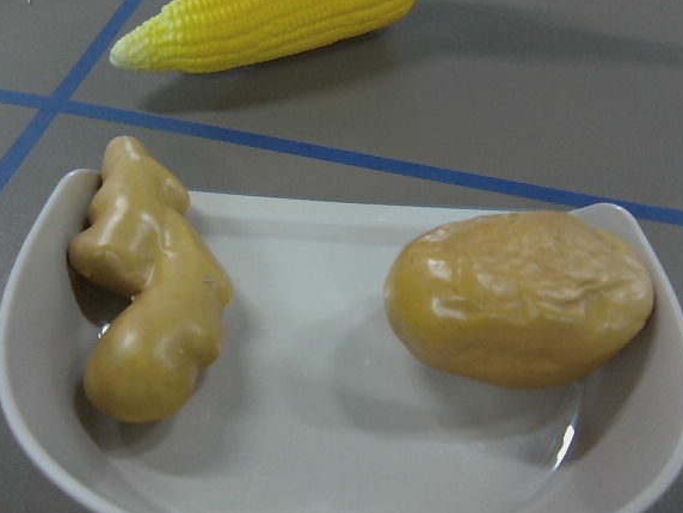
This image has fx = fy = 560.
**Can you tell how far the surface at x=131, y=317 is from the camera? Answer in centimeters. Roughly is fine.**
About 18 cm

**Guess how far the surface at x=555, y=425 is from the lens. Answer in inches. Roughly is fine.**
About 8 in

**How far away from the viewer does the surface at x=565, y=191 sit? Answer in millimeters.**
About 282 mm

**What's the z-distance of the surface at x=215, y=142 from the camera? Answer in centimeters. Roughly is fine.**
About 28 cm

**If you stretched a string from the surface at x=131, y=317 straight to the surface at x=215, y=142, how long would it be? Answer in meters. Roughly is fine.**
About 0.13 m

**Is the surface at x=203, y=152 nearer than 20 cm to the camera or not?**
No

